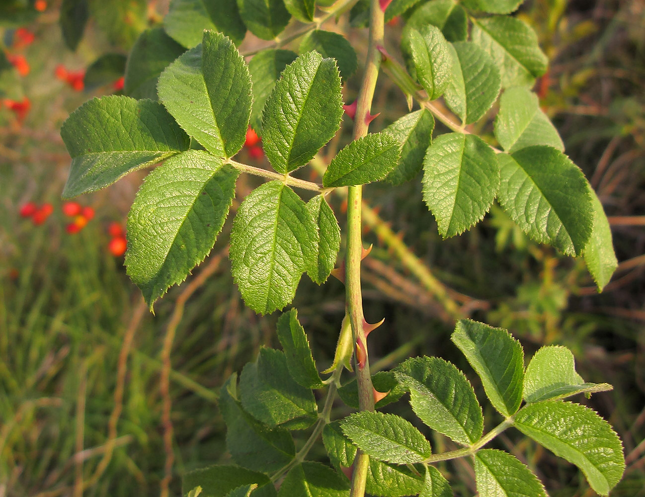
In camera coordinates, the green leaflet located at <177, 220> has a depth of 14cm.
